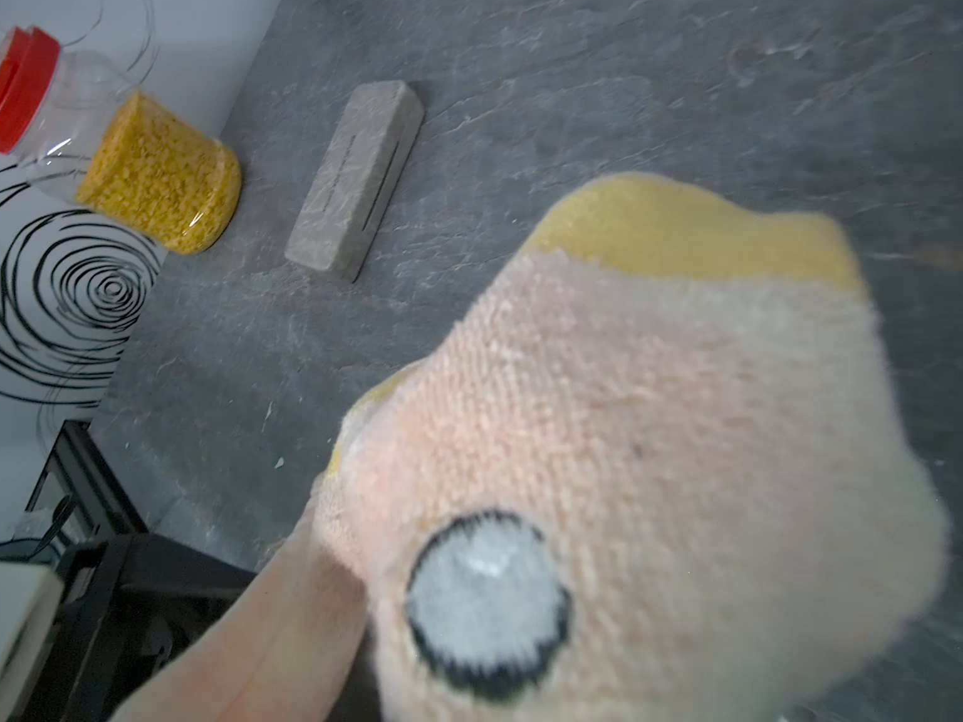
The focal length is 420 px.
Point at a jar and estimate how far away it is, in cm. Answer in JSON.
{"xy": [103, 149], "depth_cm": 39.9}
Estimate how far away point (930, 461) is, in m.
0.162
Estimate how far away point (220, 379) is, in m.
0.425
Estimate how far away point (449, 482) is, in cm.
6.1
